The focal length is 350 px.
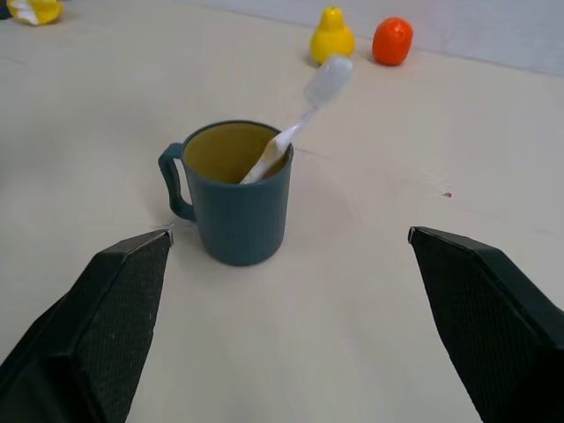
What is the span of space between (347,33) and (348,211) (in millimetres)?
348

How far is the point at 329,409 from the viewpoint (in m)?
0.21

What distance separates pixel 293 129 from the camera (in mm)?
240

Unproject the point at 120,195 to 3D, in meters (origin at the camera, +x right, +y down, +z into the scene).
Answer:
(-0.151, -0.014, 0.334)

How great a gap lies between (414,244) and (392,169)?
291 mm

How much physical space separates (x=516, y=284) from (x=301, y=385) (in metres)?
0.18

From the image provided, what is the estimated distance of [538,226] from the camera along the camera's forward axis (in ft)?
1.05

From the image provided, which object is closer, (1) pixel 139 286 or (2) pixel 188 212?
(1) pixel 139 286

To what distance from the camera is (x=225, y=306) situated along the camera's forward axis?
0.26m

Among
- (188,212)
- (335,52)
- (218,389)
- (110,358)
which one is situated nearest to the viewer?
(110,358)

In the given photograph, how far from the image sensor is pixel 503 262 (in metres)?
0.07

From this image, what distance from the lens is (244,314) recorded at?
252 millimetres

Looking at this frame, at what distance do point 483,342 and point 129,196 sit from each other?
32.2 centimetres

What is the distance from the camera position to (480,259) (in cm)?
7.2

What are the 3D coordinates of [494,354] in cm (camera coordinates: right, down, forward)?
(4.2, 2.8, 6.6)

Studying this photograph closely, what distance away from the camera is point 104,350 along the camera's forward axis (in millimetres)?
63

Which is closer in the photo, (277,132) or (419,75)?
(277,132)

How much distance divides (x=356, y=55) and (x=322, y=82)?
16.43 inches

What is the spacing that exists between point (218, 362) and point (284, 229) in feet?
0.36

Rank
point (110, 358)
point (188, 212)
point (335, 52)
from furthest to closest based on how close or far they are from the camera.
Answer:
1. point (335, 52)
2. point (188, 212)
3. point (110, 358)

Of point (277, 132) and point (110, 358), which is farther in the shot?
point (277, 132)

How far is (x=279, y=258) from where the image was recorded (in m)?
0.29

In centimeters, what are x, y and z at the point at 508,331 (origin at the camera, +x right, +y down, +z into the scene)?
(4.2, 2.2, 6.3)
